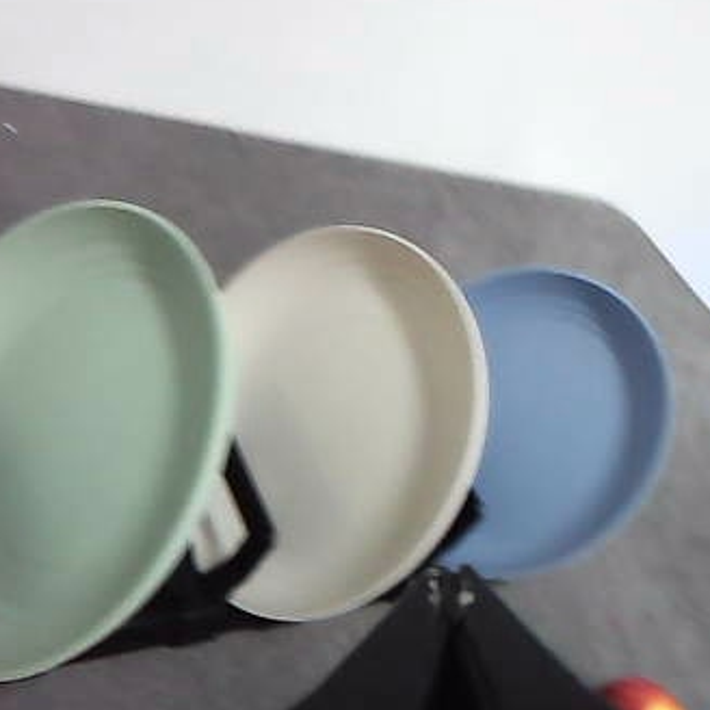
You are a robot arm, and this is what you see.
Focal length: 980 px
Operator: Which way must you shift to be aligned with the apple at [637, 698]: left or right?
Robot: Right, as far as I can tell.
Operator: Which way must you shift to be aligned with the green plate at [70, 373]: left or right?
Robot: Left, as far as I can tell.
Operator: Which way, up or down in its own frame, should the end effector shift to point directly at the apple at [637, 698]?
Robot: In the gripper's own frame, the vertical direction toward the apple at [637, 698] is down.
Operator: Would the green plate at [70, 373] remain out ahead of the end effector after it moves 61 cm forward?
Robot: no
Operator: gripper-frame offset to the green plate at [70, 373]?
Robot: You'd move 17 cm to the left, 7 cm down and 30 cm forward.
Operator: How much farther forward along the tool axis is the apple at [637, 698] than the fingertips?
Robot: About 33 cm along the axis.
